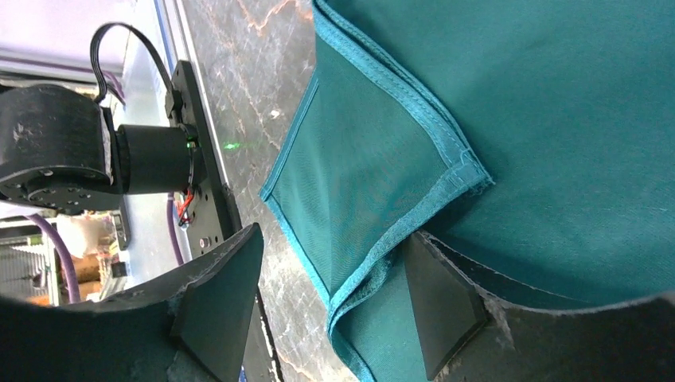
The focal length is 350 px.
Only counting the approach direction, the cloth at (535, 79) is forward of the fingertip plane by 0.7 inches.
Measured left/right from the fingertips, the cloth at (535, 79) sits 2.7 inches to the right.
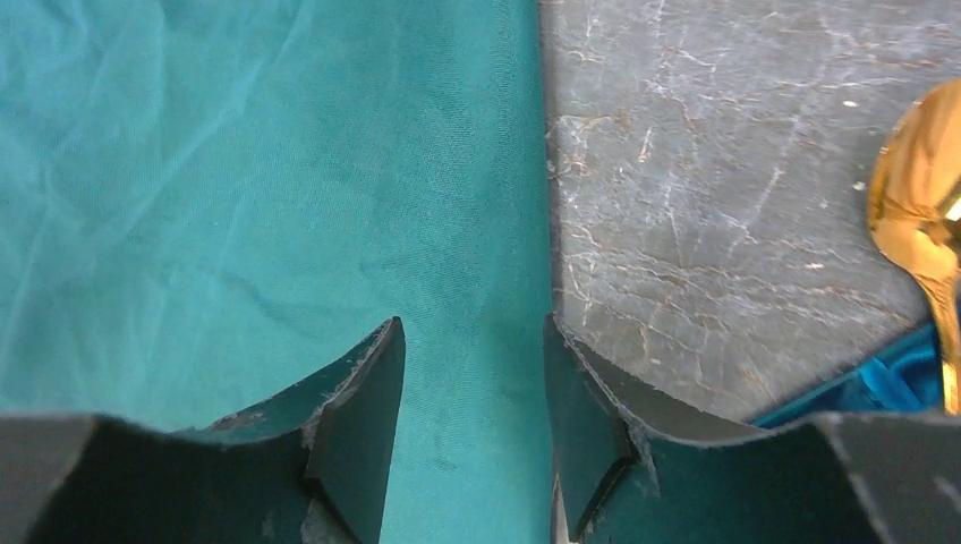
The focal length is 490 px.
Only counting the approach direction, the gold spoon is forward of the fingertip plane by 0.9 inches.
Measured left/right from the fingertips, the cloth at (274, 178) sits 3.6 inches to the left.
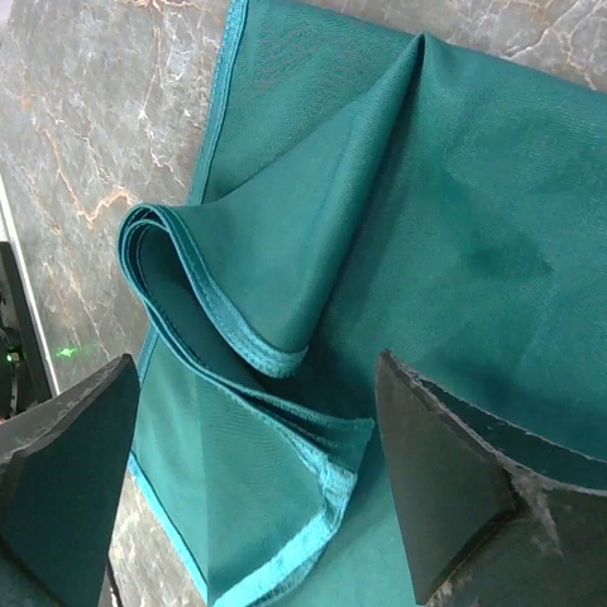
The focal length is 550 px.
Only counting the approach direction, the cloth at (455, 214) is forward of the fingertip plane by 1.1 inches.
Measured left/right from the fingertips, the cloth at (455, 214) sits 2.1 inches to the right.
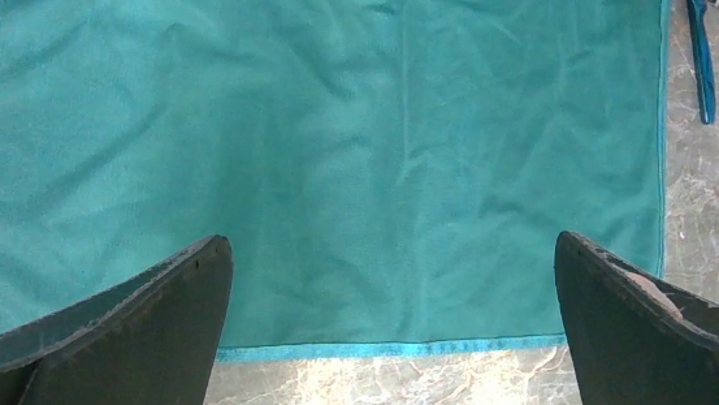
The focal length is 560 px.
Only counting the approach direction, the blue knife is forward of the fingertip plane by 12.3 inches.
Measured left/right from the fingertips, the blue knife sits 10.5 inches to the right.
